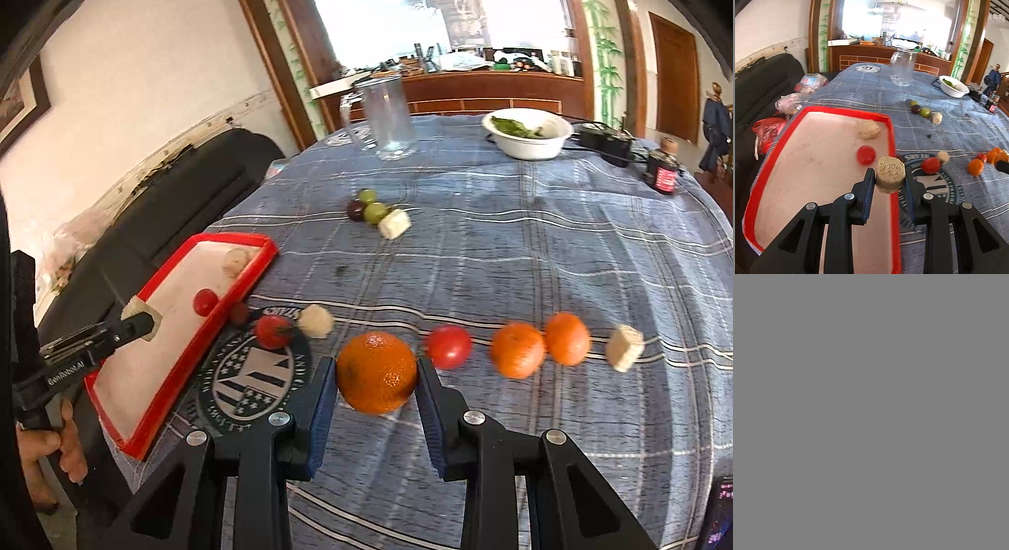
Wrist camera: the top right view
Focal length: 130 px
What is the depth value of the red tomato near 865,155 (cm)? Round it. 20 cm
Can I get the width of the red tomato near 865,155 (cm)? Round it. 3 cm
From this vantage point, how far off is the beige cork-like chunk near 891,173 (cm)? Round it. 10 cm
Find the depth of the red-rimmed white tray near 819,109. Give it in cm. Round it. 26 cm
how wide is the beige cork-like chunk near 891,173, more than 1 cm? yes
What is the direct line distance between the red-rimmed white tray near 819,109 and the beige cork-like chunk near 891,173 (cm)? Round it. 24 cm
